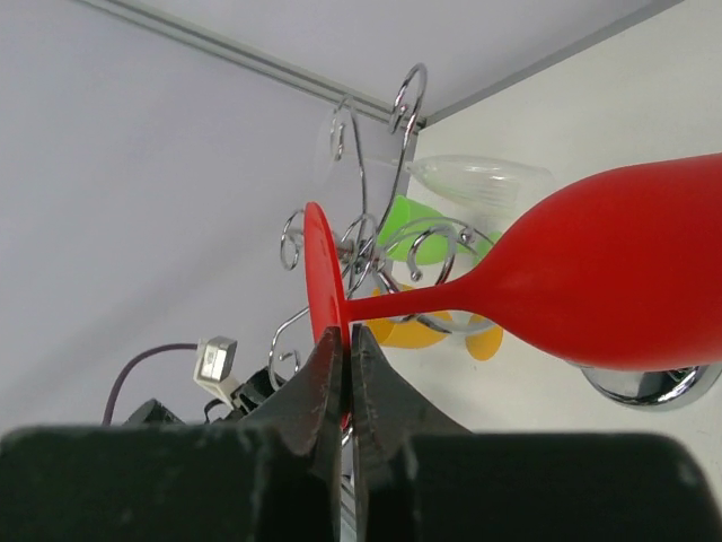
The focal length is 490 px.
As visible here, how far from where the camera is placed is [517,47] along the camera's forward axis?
0.709m

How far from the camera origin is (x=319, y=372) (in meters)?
0.102

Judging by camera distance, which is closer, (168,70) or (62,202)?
(62,202)

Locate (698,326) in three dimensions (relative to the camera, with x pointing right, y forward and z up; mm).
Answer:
(87, 125, -14)

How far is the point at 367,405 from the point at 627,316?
0.079 meters

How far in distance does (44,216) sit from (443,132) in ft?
2.255

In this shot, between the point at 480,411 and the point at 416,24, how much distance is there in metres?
0.553

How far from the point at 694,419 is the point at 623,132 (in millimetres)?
316

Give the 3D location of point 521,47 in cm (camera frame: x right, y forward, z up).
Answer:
(23.2, 70.7, 32.3)

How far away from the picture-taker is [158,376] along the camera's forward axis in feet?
2.654

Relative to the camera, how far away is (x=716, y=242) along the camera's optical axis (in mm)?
121

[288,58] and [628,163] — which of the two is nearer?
[628,163]

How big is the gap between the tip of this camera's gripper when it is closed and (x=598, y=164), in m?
0.533

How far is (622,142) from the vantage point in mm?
552

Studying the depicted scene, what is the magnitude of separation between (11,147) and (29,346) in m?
0.301

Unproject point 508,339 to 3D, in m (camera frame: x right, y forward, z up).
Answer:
(0.193, 0.640, -0.090)

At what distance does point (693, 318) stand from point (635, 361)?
0.73 inches

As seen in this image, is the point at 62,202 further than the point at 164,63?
No

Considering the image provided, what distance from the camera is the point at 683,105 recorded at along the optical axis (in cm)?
49.7

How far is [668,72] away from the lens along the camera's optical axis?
522 mm

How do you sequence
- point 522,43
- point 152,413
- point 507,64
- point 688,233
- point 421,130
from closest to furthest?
point 688,233
point 152,413
point 522,43
point 507,64
point 421,130

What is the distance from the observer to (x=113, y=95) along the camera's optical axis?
778 mm

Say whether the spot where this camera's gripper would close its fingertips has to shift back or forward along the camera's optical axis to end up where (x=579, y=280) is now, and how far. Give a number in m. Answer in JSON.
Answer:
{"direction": "back", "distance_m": 0.022}

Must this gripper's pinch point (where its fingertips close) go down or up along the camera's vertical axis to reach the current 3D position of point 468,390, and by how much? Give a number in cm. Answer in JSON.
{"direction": "down", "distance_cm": 14.8}

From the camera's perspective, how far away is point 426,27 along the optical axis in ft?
2.320

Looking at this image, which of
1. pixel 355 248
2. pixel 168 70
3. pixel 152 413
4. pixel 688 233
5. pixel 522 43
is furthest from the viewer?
pixel 168 70

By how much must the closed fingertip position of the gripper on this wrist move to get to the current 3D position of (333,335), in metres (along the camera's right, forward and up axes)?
(-0.004, -0.020, 0.002)
